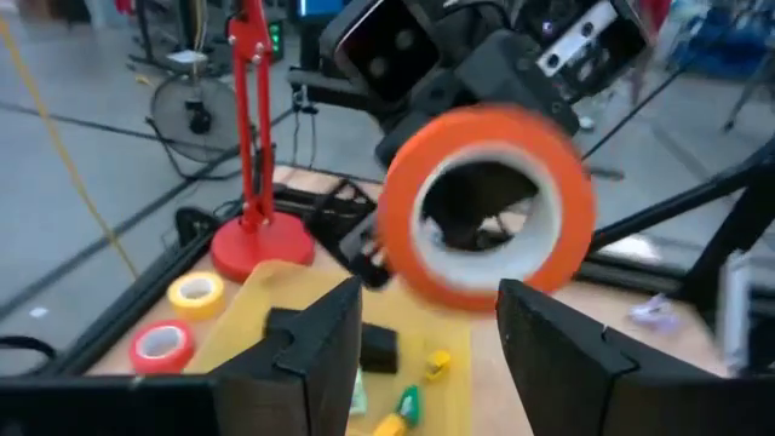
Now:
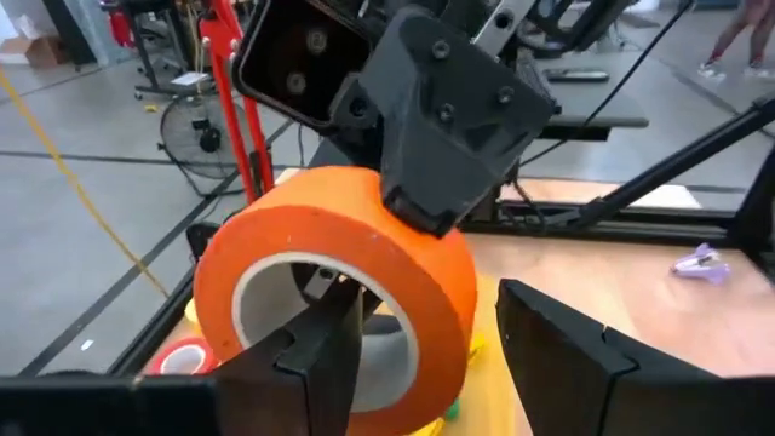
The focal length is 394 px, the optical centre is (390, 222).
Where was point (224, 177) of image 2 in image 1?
[208, 161]
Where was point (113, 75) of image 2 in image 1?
[106, 40]
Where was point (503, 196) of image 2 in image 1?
[484, 227]
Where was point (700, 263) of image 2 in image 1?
[653, 312]
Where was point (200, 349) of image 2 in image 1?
[179, 331]
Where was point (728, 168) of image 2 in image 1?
[691, 226]
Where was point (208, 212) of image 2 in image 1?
[188, 193]
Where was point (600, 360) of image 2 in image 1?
on the gripper
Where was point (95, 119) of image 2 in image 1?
[82, 81]
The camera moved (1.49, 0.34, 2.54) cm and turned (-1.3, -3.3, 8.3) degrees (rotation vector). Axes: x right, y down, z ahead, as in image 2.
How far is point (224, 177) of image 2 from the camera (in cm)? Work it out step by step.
Same point in image 1: (208, 161)
Lens distortion: small
Corrected for the turn = (208, 161) rotated by (1.3, 3.3, -8.3) degrees = (227, 178)
Shift in x = 227 − 224 = 3 px, too small to triangulate
Depth by eye ≈ 252.6 cm
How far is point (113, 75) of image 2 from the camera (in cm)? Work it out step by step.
Same point in image 1: (106, 40)
Lens distortion: small
Corrected for the turn = (106, 40) rotated by (1.3, 3.3, -8.3) degrees = (114, 77)
Shift in y = 77 − 75 = 2 px, too small to triangulate
Depth by eye ≈ 506.0 cm
